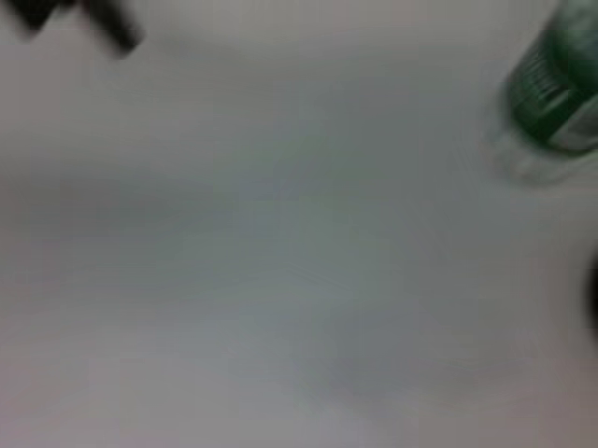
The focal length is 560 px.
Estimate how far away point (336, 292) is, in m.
0.27
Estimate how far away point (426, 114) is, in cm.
31.0
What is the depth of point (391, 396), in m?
0.26
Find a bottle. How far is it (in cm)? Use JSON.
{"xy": [551, 104], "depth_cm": 26.0}
